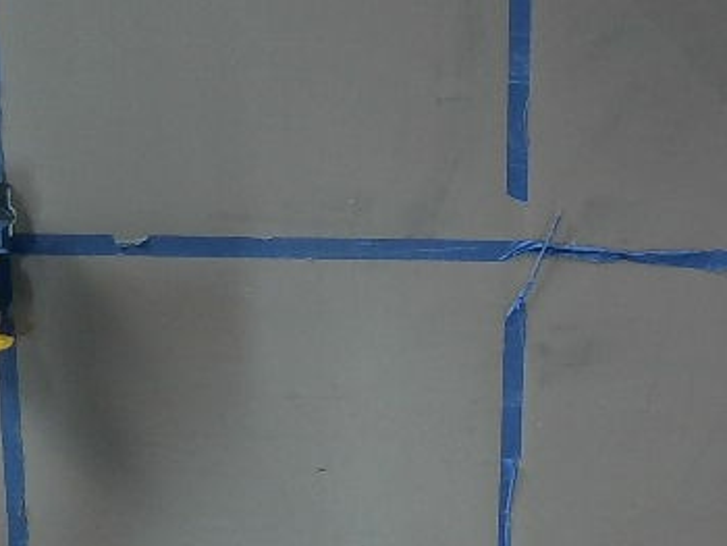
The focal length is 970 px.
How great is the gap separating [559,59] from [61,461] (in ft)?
1.002

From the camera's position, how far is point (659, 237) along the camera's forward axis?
0.437 metres

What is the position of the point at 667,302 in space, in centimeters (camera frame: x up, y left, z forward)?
(-1.3, -14.2, 43.9)

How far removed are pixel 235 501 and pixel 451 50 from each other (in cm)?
23.8

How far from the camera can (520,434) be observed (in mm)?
454

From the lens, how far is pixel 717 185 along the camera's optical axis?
1.415 ft

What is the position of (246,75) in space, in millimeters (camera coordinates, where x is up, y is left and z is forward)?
(89, 52, 455)

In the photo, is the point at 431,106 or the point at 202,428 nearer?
the point at 431,106

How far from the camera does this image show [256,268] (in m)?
0.463

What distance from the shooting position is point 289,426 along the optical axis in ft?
1.537

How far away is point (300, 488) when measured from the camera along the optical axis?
0.471m

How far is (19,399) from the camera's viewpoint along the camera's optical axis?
1.591 feet

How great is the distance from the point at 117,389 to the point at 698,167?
0.964 feet

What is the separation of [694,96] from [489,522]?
0.730ft

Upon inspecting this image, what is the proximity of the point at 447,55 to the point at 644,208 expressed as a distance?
11.4 centimetres

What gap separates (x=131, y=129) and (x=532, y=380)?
0.718 ft

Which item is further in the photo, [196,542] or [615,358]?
[196,542]

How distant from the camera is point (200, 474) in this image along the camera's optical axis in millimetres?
477

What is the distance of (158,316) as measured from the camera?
1.548 feet

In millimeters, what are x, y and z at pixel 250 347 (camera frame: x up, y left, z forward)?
(-36, 53, 467)
